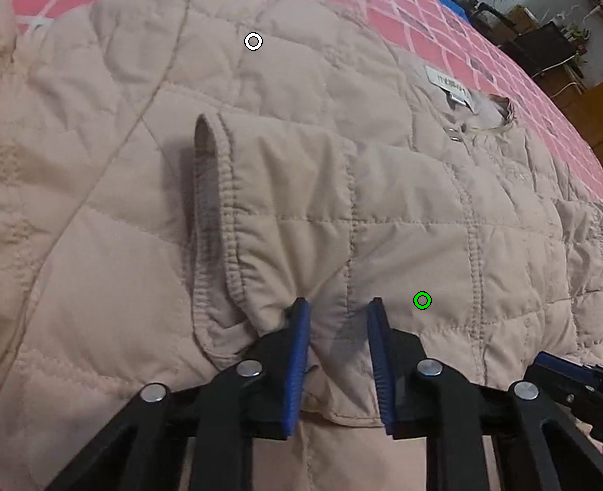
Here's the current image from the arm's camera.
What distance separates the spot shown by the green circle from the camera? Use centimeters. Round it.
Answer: 12 cm
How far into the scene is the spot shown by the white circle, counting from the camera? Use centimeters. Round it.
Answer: 15 cm
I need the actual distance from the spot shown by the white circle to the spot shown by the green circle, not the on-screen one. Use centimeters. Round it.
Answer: 16 cm
